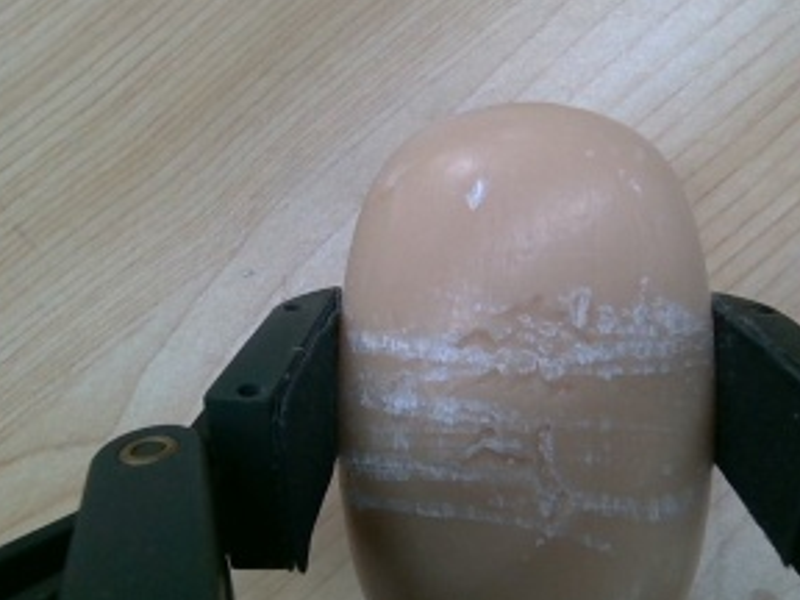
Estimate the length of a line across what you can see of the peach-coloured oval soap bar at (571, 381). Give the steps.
Physical size ≈ 5.0 cm
Endpoints: (343, 381), (712, 381)
Size in pixels = 712 − 343 = 369 px
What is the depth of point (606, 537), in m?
0.076
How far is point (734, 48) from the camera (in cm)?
13.6
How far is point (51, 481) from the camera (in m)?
0.146
